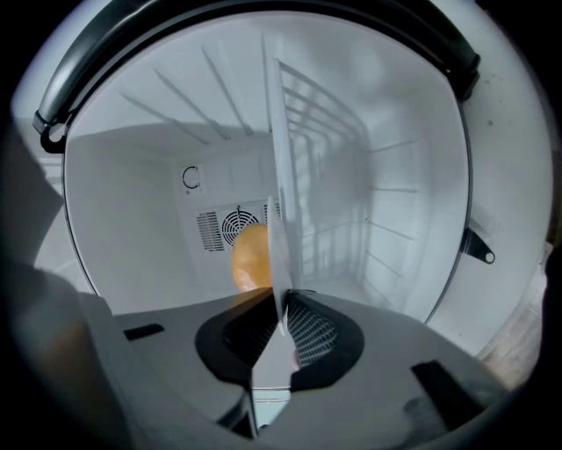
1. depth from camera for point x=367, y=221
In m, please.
~0.228 m
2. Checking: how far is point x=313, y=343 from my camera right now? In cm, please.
~6.1 cm
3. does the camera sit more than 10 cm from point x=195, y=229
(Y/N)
Y
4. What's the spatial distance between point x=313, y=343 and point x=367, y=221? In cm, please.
~23.3 cm
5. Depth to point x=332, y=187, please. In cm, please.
~25.1 cm
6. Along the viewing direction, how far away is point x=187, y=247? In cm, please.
~25.5 cm
